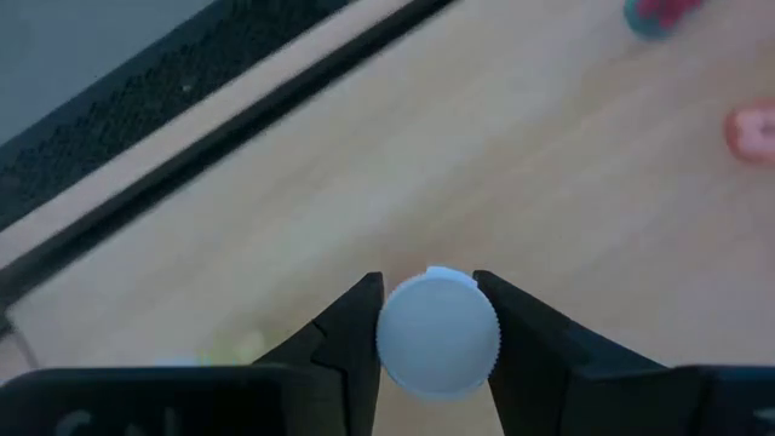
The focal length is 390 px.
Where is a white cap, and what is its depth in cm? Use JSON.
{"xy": [437, 325], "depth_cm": 8.0}
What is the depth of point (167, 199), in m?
0.15
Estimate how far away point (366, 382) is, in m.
0.08
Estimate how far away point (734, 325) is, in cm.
13.6
